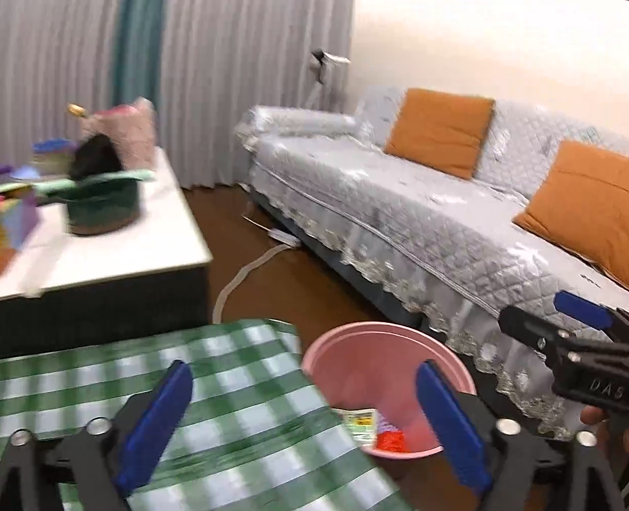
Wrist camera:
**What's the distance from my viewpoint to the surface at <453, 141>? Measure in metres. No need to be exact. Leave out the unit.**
1.20

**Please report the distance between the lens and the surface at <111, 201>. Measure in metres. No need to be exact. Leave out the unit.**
0.39

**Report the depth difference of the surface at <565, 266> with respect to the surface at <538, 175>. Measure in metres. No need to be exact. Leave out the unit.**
-0.48

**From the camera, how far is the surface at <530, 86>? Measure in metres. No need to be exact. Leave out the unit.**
0.96

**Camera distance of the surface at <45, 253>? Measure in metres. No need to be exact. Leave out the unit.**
0.31

